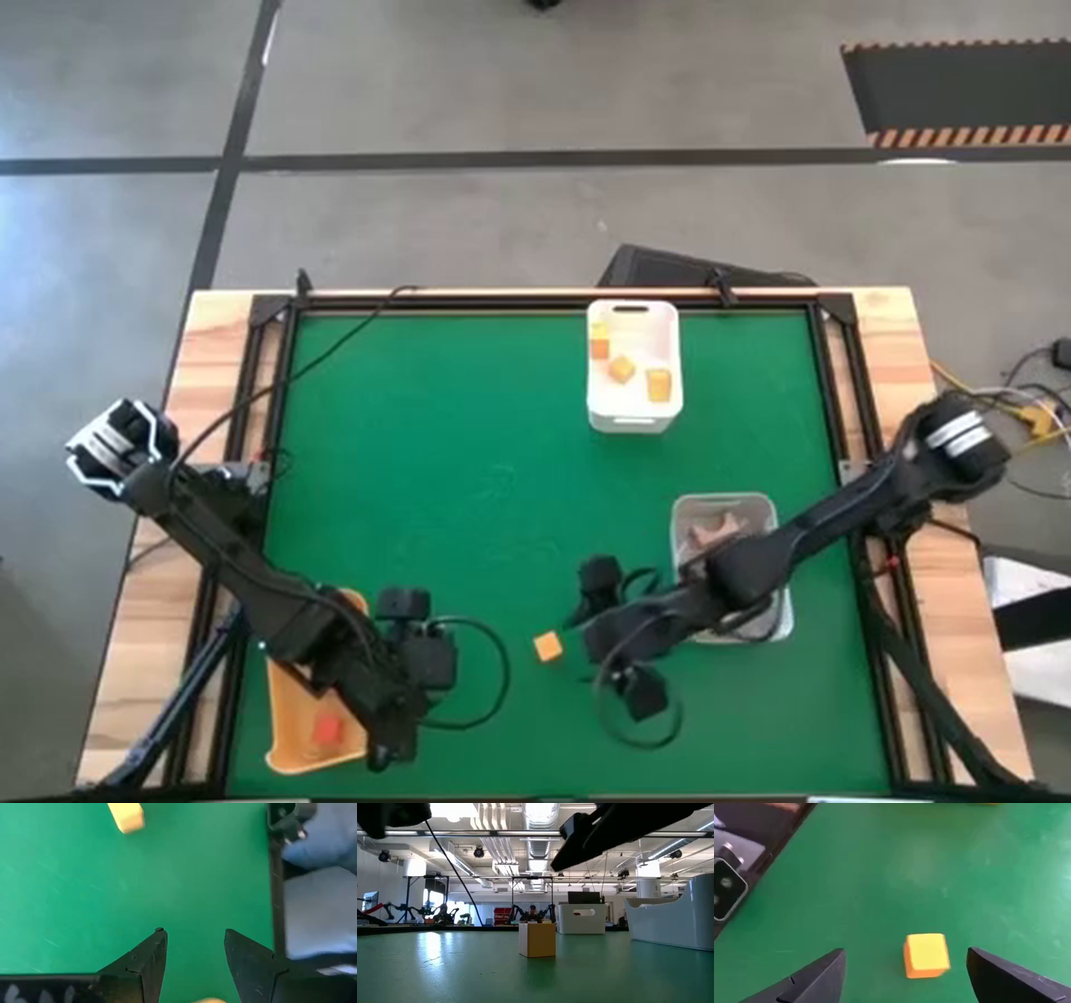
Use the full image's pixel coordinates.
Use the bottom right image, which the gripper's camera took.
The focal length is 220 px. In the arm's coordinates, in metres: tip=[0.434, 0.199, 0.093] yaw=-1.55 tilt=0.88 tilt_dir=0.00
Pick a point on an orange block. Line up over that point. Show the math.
Orange block: at (927, 954)
Going straight down, the gripper lands at: (900, 998)
Error right in the image ≈ 0.021 m
Error up in the image ≈ 0.028 m
Image right, in the arm's axes = (cos(yaw), sin(yaw)) = (cos(-1.55), sin(-1.55)) = (0.021, -1.000)
Image up, in the arm's axes = (-sin(yaw), cos(yaw)) = (1.000, 0.021)
Move = error right × image right + error up × image up = 0.021 × (0.021, -1.000) + 0.028 × (1.000, 0.021) = (0.028, -0.020) m
Goal = tip + move = (0.434, 0.199) + (0.028, -0.020) = (0.462, 0.179) m
Distance to move = √(0.028² + (-0.020)²) = 0.034 m
Lined up already (within 0.02 m)? 0.034 ≥ 0.02, so no
